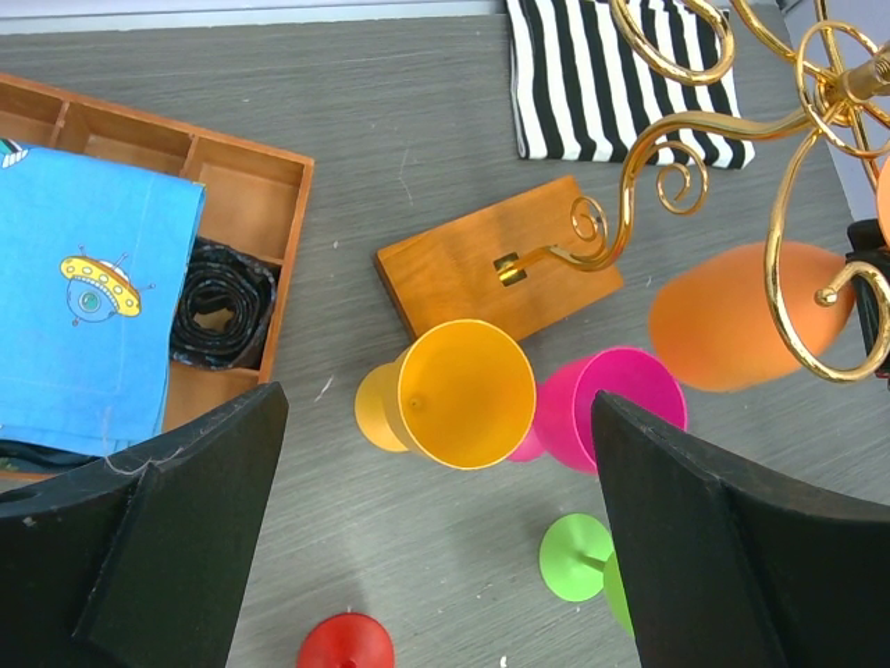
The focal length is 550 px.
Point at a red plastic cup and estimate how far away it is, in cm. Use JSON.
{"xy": [351, 639], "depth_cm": 41.0}
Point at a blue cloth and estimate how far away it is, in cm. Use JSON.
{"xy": [98, 233], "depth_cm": 33.7}
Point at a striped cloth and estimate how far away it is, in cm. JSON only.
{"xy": [586, 93], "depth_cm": 56.3}
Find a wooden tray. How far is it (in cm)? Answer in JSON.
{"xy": [257, 184], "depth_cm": 44.9}
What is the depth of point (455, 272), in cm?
47.0
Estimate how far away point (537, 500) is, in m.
0.481
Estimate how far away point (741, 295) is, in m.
0.289
